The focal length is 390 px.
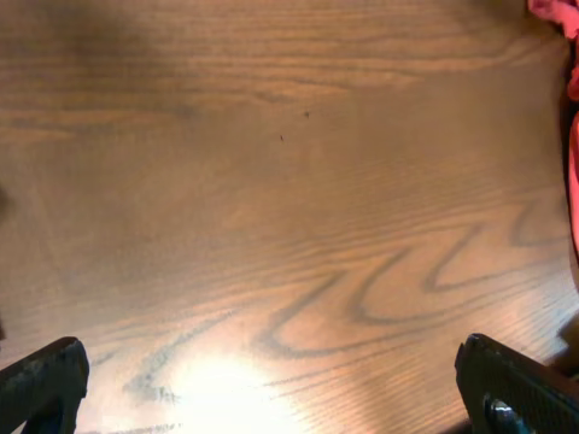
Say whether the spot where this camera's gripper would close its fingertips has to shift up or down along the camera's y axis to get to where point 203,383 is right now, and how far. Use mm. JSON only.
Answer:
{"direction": "down", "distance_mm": 111}

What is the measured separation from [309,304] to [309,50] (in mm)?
258

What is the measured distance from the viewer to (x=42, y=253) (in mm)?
301

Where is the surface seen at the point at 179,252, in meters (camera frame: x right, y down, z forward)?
(-0.097, 0.031, 0.339)

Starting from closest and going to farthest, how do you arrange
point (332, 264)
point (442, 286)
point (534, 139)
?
point (332, 264), point (442, 286), point (534, 139)

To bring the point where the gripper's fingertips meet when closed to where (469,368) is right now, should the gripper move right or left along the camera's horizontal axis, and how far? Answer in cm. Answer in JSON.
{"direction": "right", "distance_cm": 4.7}

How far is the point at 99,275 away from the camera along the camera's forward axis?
314mm

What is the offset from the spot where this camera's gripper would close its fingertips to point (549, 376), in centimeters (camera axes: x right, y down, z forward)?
(5.2, -0.5, -2.3)

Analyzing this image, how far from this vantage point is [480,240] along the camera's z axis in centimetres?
46.7

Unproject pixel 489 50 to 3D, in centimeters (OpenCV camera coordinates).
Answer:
(25.0, -21.0, 50.0)

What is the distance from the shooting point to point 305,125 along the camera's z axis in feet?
1.300

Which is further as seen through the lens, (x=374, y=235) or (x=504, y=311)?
(x=504, y=311)

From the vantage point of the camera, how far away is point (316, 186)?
0.394 meters

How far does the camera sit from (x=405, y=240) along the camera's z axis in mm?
427

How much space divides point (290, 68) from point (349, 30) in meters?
0.087

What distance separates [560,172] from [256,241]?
1.404ft

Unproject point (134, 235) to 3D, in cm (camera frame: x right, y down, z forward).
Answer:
(-13.2, 1.6, 32.7)

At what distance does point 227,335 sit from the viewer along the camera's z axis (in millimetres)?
348

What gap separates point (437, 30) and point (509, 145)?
0.167m

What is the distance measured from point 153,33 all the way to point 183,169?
0.127 metres

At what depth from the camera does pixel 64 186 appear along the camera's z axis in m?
0.311

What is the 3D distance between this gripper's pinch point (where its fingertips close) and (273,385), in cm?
29.1

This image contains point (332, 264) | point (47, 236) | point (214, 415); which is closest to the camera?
point (47, 236)

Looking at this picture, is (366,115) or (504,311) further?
(504,311)

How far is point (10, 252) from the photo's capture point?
0.293 m

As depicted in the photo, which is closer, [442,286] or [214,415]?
[214,415]

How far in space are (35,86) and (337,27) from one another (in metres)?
0.297
